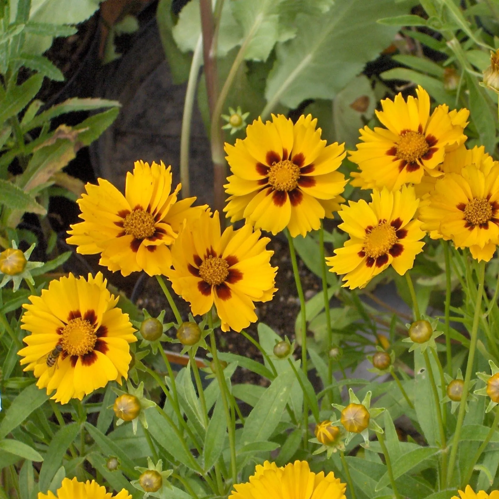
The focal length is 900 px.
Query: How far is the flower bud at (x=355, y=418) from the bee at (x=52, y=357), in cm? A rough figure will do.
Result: 12 cm
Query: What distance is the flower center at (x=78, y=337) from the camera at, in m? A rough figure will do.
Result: 0.35 m, roughly.
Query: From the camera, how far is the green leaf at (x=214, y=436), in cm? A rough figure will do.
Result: Looks like 37 cm.
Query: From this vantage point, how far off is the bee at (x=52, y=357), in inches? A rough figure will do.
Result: The bee at (x=52, y=357) sits about 14 in away.
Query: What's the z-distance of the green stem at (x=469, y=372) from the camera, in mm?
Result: Roughly 336 mm.
